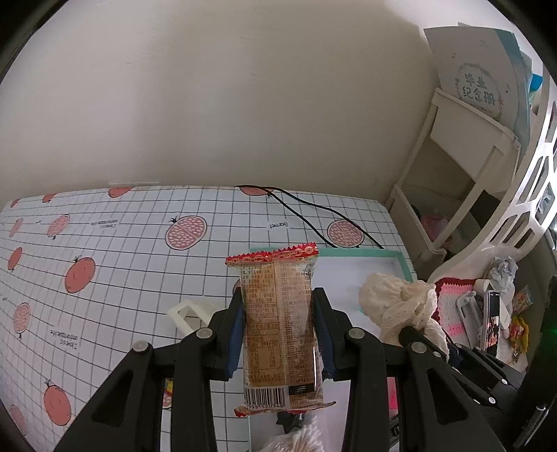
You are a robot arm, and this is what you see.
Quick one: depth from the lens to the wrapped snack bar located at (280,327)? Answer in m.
0.099 m
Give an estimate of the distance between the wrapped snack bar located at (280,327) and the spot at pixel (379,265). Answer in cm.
25.1 cm
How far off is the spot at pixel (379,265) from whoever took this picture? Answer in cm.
29.8 cm
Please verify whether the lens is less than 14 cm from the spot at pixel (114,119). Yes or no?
no
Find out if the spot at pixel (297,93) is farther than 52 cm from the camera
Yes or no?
no
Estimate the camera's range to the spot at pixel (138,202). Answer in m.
0.331 m
